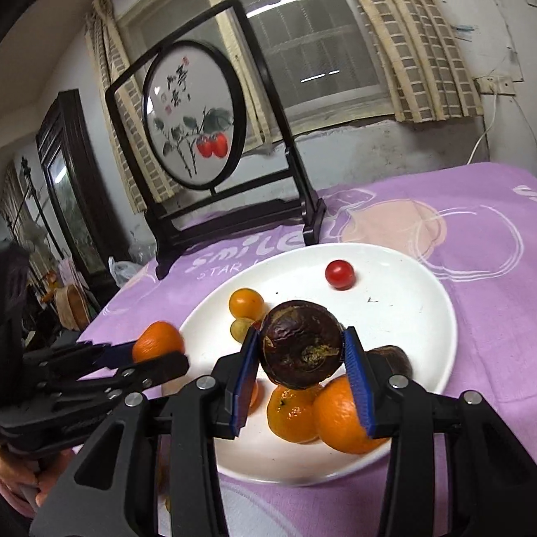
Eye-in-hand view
Prompt: How wide should I open the fingers to get around the dark wrinkled passion fruit at (301, 345)? A rough figure will do. Reply in plain English.
Response: The dark wrinkled passion fruit at (301, 345) is approximately 4 cm in width.

Prompt: From the camera, how far is the plate at (410, 298)? A rough figure will do. Reply in plain English.
Response: The range from the camera to the plate at (410, 298) is 21 cm.

Prompt: Can you estimate how far the plate at (410, 298) is from the dark wrinkled passion fruit at (301, 345)? A rough figure will do. Reply in plain English.
Response: A string stretched from the dark wrinkled passion fruit at (301, 345) to the plate at (410, 298) would measure 14 cm.

Prompt: Let's figure out how wide the lone red tomato at (339, 274) is. A rough figure will do. Reply in plain English.
Response: The width of the lone red tomato at (339, 274) is 3 cm.

Prompt: Find the distance between the cloth at (514, 310) and the lone red tomato at (339, 274). A rough figure will do. Reply in plain English.
Response: Taking depth into account, the cloth at (514, 310) and the lone red tomato at (339, 274) are 17 cm apart.

Prompt: what is distance between the yellow-orange tomato at (246, 305) and the screen at (196, 120)
A rough figure will do. Reply in plain English.
Response: The distance from the yellow-orange tomato at (246, 305) to the screen at (196, 120) is 33 cm.

